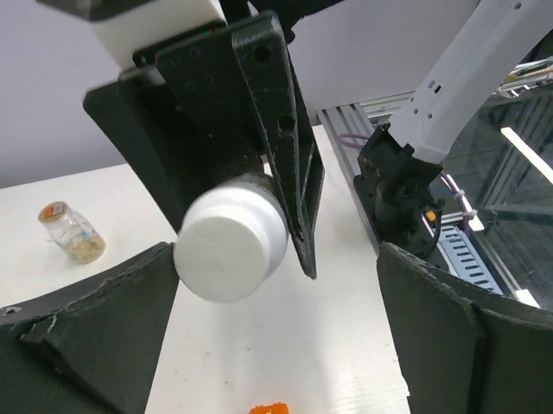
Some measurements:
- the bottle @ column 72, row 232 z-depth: 47 cm
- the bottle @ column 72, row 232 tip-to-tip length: 10 cm
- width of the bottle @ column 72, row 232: 5 cm
